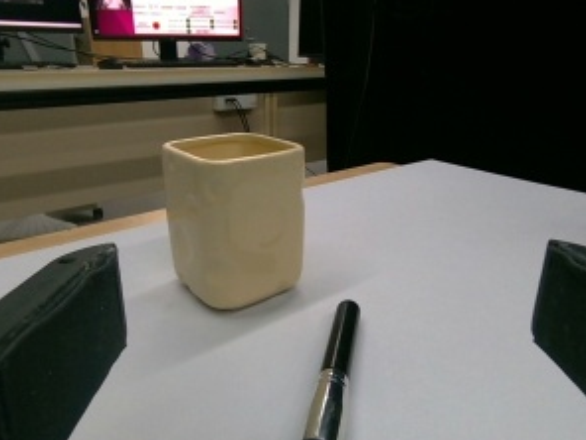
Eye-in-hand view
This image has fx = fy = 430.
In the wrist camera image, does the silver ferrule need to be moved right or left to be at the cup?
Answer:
left
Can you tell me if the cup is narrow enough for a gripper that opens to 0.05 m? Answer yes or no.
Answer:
no
